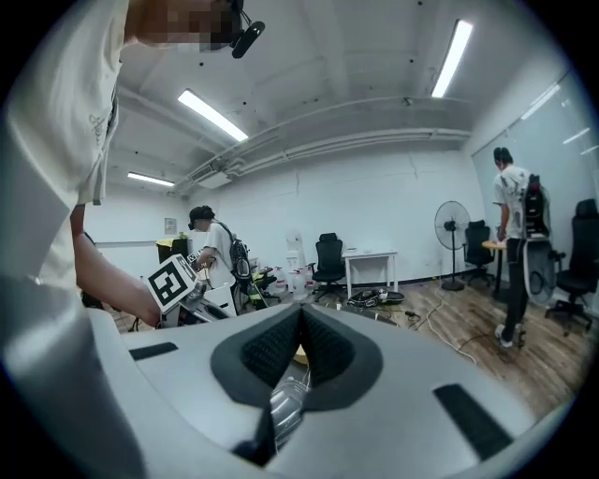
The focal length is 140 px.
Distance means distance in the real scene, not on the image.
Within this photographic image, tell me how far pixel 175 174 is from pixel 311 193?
3.901 meters

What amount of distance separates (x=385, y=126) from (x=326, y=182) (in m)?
1.735

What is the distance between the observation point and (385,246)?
234.8cm

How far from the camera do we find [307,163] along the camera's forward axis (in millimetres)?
2852

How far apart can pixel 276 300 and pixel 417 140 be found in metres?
4.160

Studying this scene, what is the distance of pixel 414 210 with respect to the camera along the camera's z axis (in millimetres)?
2138

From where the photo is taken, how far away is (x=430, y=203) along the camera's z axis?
2.019 metres

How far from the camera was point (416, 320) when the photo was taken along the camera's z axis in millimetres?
1204

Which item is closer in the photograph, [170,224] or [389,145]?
[389,145]

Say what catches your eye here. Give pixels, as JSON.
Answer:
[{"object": "container", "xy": [286, 401]}]

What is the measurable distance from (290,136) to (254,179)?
1372 mm

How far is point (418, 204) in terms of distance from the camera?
6.897ft

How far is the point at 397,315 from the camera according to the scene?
141.2 cm

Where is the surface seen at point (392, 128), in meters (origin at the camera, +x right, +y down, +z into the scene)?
(1.672, -2.011, 1.932)

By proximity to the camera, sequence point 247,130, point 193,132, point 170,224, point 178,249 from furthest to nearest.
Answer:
point 170,224, point 247,130, point 193,132, point 178,249

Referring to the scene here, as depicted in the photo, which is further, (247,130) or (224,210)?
(224,210)

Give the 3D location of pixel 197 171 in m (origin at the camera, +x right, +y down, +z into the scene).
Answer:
(-2.543, -1.648, 2.850)

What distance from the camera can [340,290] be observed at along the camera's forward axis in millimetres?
2469
